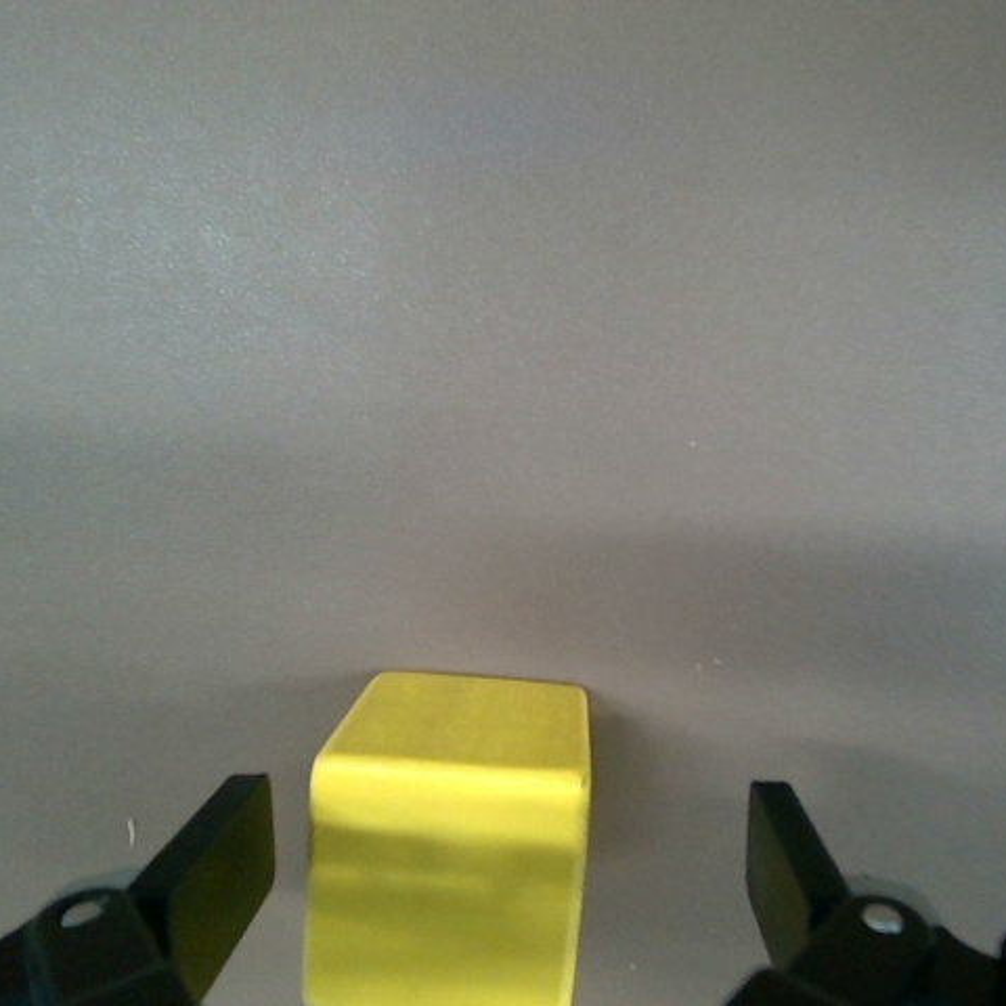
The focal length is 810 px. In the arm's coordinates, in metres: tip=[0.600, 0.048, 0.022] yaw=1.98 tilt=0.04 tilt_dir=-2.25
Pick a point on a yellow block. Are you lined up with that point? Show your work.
Yellow block: at (451, 776)
Going straight down, the gripper lands at: (517, 801)
Error right in the picture ≈ -0.010 m
Error up in the picture ≈ 0.014 m
Picture right, in the arm's axes = (cos(yaw), sin(yaw)) = (cos(1.98), sin(1.98)) = (-0.398, 0.917)
Picture up, in the arm's axes = (-sin(yaw), cos(yaw)) = (-0.917, -0.398)
Move = error right × picture right + error up × picture up = -0.010 × (-0.398, 0.917) + 0.014 × (-0.917, -0.398) = (-0.009, -0.015) m
New position = tip + move = (0.600, 0.048) + (-0.009, -0.015) = (0.591, 0.033) m
Distance to move = √((-0.009)² + (-0.015)²) = 0.017 m
Lined up (within 0.02 m)? 0.017 < 0.02, so yes
